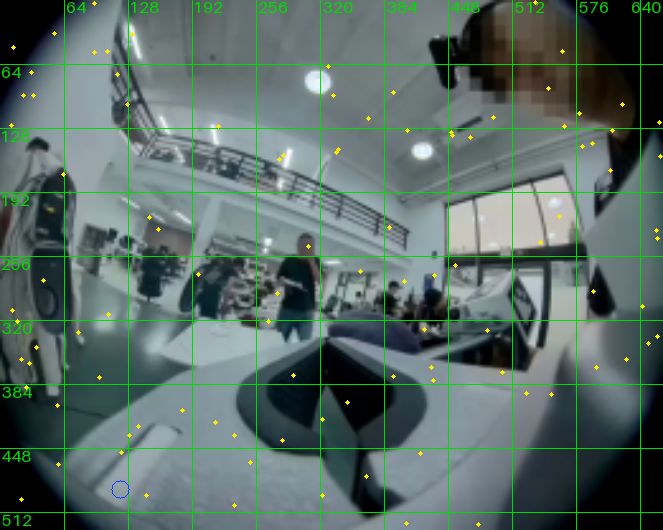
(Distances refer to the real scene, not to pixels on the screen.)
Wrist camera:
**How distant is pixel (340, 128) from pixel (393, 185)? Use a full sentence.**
The distance of pixel (393, 185) from pixel (340, 128) is about 2.61 meters.

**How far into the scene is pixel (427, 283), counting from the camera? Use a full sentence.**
The distance between the lens and pixel (427, 283) is 4.07 meters.

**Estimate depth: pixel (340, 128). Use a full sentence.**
Pixel (340, 128) lies at roughly 3.85 meters from the camera.

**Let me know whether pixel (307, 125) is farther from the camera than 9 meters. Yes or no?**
no

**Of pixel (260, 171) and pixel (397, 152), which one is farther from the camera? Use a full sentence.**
When pixel (397, 152) and pixel (260, 171) are compared by camera distance, the farther is pixel (397, 152).

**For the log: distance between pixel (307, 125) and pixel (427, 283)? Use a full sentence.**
A straight line from pixel (307, 125) to pixel (427, 283) would be 5.72 meters long.

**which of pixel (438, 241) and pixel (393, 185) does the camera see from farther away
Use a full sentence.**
Of pixel (438, 241) and pixel (393, 185), the one sitting further away is pixel (393, 185).

